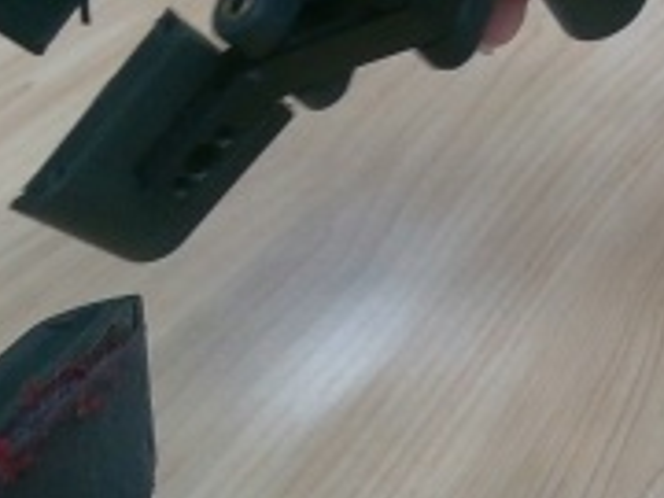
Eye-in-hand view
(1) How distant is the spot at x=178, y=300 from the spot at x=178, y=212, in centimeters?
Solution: 14.4 cm
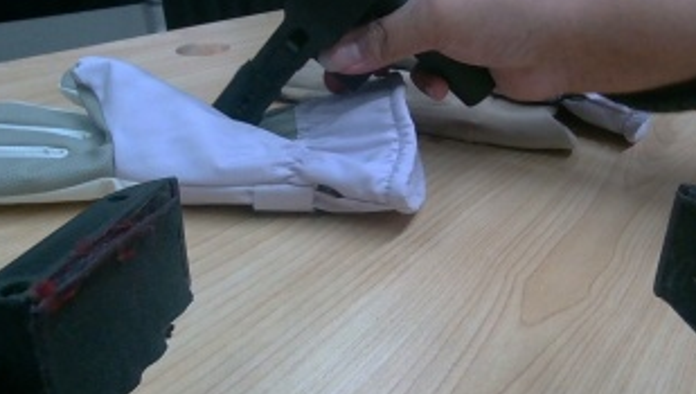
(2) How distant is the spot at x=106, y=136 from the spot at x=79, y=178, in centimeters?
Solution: 2.9 cm
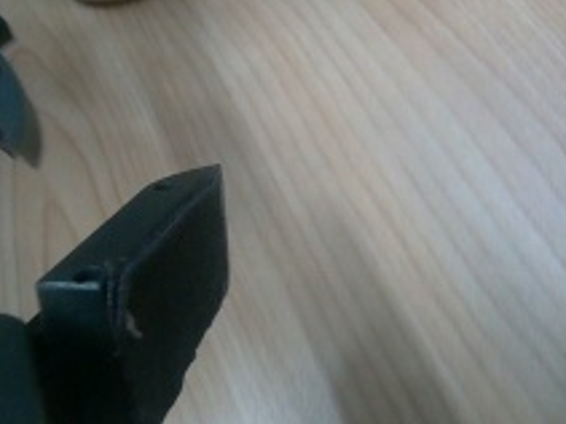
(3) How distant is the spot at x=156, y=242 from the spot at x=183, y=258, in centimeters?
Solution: 0.8 cm
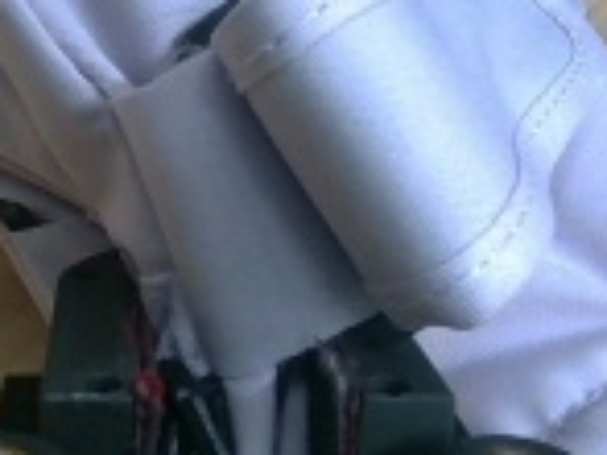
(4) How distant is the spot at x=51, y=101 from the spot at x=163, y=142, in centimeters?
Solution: 1.3 cm
